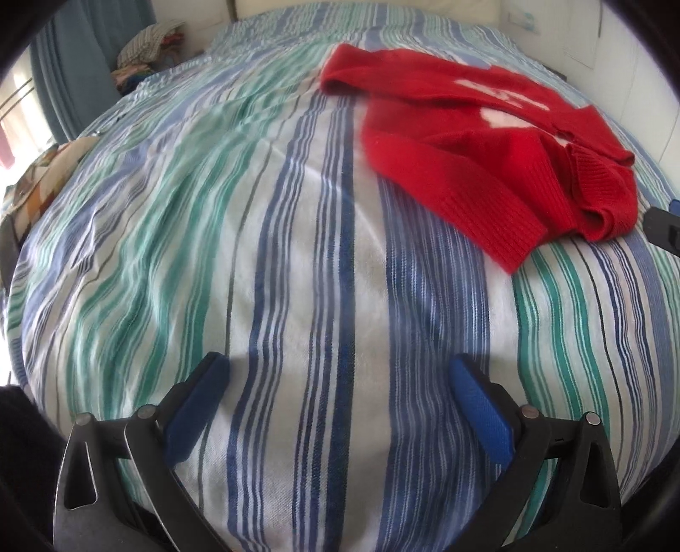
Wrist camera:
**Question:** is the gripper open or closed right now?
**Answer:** The gripper is open, with a wide gap between its two fingers.

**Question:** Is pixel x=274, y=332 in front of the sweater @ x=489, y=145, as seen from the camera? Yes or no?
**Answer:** yes

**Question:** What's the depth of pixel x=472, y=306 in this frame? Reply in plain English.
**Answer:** Somewhere near 0.100m.

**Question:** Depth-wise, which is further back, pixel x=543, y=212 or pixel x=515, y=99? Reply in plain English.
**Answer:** Pixel x=515, y=99, it's more distant.

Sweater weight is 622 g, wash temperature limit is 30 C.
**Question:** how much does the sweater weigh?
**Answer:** 622 g

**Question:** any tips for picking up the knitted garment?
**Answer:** Pinch a thick fold of the fabric and lift slowly so the knit doesn't snag or stretch.

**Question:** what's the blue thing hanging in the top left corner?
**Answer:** A curtain

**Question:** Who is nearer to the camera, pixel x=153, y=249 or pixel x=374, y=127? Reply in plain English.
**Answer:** Pixel x=153, y=249 sits closer.

